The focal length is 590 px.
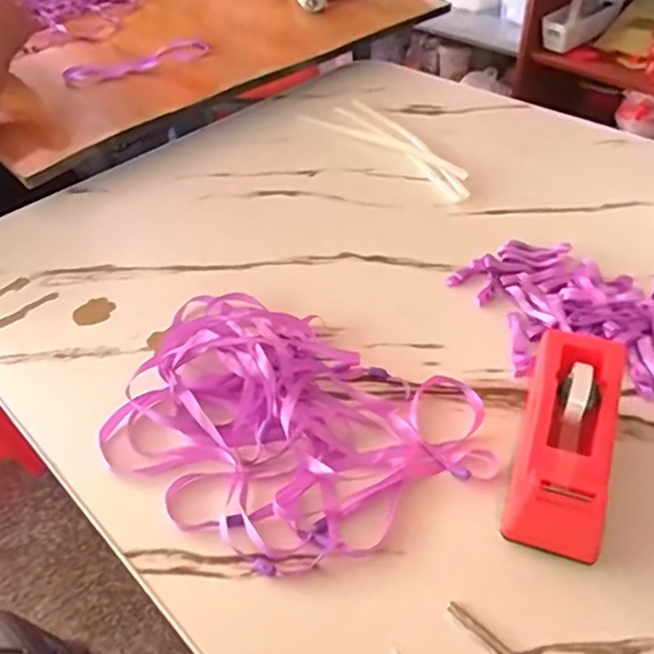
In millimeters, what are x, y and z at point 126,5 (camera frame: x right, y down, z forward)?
(-411, -659, 1217)

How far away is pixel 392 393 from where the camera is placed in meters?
0.505

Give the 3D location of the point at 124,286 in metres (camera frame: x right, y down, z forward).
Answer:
(-0.219, -0.044, 0.642)

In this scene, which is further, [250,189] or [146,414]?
[250,189]

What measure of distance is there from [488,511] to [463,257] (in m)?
0.330

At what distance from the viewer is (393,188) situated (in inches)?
29.41

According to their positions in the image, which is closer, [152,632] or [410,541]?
[410,541]

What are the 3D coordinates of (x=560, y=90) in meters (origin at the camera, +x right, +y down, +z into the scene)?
(0.685, -0.693, 1.741)

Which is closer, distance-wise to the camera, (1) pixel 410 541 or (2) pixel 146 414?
(1) pixel 410 541

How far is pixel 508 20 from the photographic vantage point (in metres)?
2.045

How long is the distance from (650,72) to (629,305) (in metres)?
1.346

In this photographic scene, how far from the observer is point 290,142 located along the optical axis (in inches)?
34.36

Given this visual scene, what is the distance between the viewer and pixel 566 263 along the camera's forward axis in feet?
1.957

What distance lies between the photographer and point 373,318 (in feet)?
1.890

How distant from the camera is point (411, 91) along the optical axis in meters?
0.928

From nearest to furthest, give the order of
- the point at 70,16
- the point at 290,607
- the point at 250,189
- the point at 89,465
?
the point at 290,607, the point at 89,465, the point at 250,189, the point at 70,16

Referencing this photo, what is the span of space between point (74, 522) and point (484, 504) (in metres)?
1.084

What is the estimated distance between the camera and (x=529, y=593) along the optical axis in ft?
1.239

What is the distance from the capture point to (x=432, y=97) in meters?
0.917

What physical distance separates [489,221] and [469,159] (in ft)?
0.531

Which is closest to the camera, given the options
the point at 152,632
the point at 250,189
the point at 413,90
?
the point at 250,189

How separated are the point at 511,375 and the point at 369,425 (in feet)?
0.436

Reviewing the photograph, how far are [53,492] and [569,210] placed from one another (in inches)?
46.49
